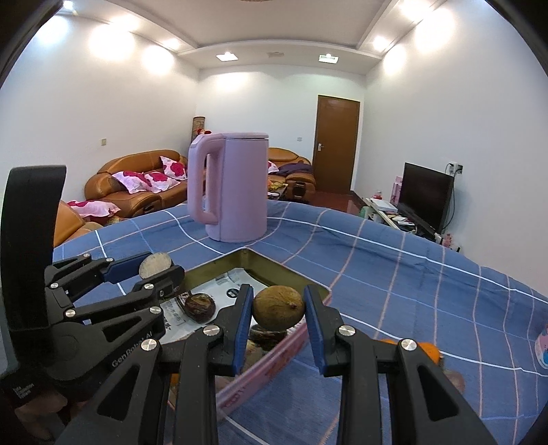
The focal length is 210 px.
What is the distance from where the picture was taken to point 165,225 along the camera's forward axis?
1.345 feet

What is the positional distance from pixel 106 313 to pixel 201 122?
15.689ft

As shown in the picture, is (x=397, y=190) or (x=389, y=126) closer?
(x=397, y=190)

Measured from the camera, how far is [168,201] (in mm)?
2077

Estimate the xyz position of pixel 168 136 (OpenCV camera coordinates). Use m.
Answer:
(-1.964, -1.809, 3.166)

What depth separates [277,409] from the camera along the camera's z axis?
0.448 feet

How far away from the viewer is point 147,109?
2.420 m

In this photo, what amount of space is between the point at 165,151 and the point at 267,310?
11.599ft

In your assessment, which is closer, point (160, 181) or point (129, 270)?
point (129, 270)

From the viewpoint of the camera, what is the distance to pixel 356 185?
409.6 cm

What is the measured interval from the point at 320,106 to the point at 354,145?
1068 millimetres

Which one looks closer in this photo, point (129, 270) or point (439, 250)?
point (129, 270)

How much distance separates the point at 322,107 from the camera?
11.869 ft

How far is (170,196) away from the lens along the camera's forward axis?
2.131 metres

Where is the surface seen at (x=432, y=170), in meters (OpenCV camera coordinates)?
(1.247, -0.519, 1.281)

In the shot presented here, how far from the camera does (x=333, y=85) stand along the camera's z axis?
11.140 ft

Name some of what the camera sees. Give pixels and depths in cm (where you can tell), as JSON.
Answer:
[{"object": "tall pink kettle", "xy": [233, 187], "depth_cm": 37.3}, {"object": "pink cup", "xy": [543, 347]}, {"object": "round brown fruit", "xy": [278, 307], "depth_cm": 10.4}]

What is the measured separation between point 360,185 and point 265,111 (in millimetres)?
2416
